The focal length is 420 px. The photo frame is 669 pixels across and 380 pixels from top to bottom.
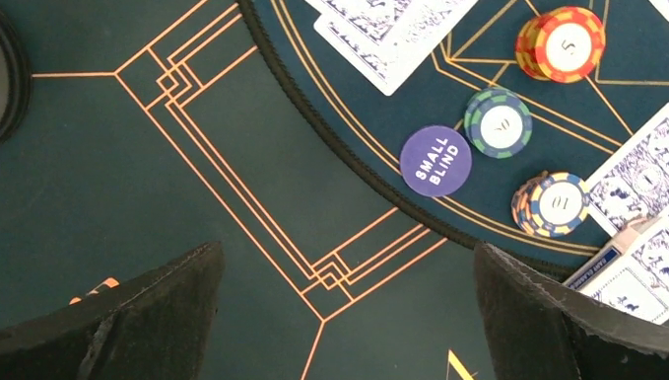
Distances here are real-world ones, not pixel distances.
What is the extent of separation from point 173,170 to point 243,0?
0.118m

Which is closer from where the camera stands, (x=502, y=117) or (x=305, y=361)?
(x=502, y=117)

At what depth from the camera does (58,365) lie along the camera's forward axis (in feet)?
0.240

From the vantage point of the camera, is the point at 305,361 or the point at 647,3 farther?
the point at 305,361

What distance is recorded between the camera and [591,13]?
0.756 feet

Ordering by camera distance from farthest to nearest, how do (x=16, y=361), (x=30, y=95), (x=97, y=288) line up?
(x=97, y=288), (x=30, y=95), (x=16, y=361)

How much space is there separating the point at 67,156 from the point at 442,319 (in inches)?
11.14

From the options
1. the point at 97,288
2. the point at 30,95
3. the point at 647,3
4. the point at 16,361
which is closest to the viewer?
the point at 16,361

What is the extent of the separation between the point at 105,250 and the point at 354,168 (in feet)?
0.600

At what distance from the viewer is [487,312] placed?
5.03 inches

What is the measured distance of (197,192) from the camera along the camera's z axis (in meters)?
0.294

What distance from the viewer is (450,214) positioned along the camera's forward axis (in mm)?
287

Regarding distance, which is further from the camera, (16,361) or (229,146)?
(229,146)

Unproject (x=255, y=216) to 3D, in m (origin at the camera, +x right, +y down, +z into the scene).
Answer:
(-0.053, 0.018, 0.297)

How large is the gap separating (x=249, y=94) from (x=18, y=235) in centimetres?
19.0

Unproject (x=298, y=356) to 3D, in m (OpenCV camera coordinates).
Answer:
(-0.027, 0.126, 0.325)

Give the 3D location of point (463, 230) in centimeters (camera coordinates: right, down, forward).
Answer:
(9.1, 2.8, 29.0)

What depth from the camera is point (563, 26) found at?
9.08 inches

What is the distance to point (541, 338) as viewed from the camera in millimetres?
89

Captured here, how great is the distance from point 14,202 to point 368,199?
0.239m

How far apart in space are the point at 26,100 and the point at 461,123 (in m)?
0.277

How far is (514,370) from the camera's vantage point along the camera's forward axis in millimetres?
104

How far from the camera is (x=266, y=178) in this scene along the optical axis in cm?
28.8
